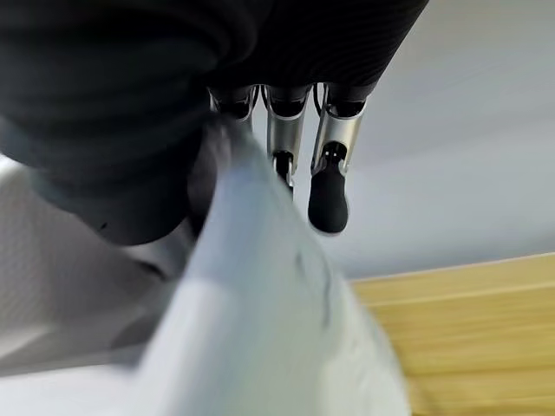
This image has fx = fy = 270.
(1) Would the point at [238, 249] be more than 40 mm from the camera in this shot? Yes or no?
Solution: Yes.
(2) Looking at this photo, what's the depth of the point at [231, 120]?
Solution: Roughly 6.6 cm.
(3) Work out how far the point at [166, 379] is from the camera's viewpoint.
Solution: Roughly 5.1 cm.
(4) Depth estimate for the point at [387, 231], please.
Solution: Roughly 44.4 cm.
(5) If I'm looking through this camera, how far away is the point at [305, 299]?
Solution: Roughly 7.2 cm.
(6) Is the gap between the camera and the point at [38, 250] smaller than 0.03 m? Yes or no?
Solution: No.
